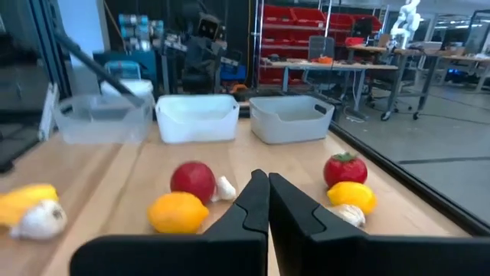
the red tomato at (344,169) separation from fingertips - 32.9 centimeters
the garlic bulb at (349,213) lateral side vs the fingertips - Right
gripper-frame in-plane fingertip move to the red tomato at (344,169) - Right by 14.8 centimeters; down by 13.1 centimeters
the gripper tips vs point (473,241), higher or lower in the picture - Higher
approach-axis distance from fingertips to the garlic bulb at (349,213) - 16.9 centimeters
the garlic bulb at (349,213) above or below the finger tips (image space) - Below
